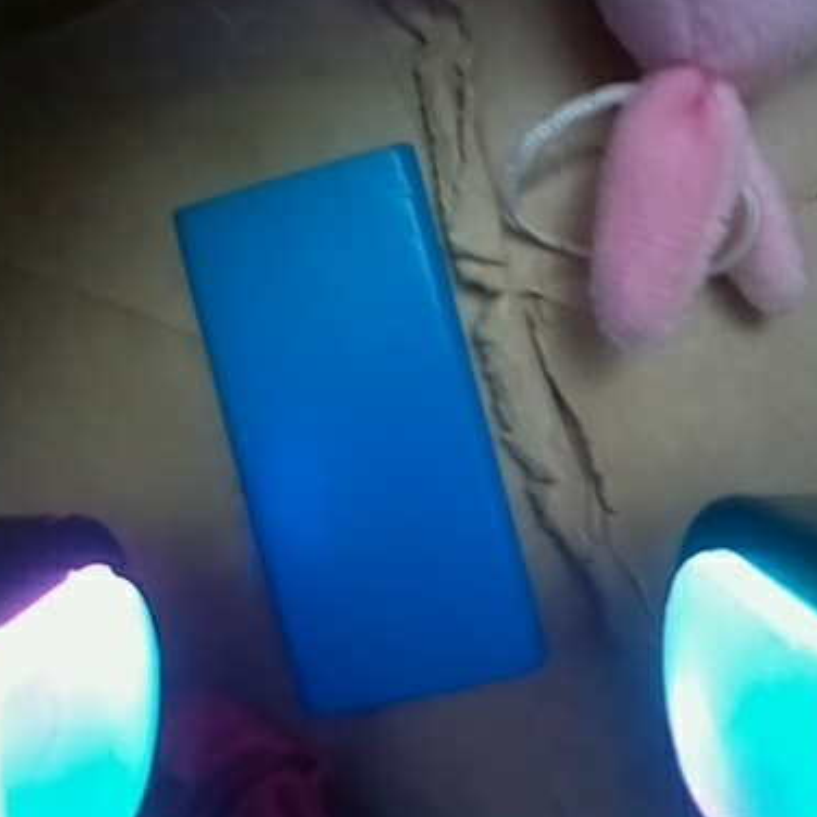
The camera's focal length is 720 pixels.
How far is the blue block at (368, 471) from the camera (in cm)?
10.6
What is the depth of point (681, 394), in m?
0.12
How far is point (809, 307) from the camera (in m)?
0.12
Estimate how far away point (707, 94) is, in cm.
9.7
